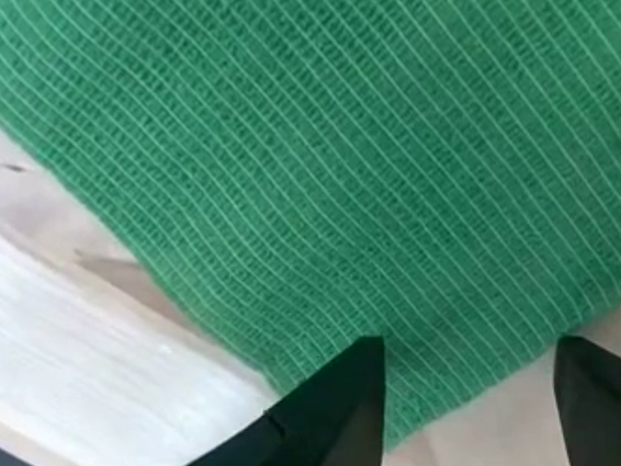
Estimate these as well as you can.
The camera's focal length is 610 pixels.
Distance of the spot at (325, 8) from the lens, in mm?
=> Roughly 91 millimetres from the viewpoint.
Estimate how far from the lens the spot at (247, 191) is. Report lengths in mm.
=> Somewhere near 103 millimetres.
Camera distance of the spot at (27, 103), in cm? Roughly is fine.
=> It's roughly 11 centimetres from the lens.
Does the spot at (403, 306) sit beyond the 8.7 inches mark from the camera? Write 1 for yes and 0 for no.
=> 0
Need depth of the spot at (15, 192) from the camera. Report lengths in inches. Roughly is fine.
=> About 5 inches from the camera.
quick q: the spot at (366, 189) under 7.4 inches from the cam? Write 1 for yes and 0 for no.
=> 1
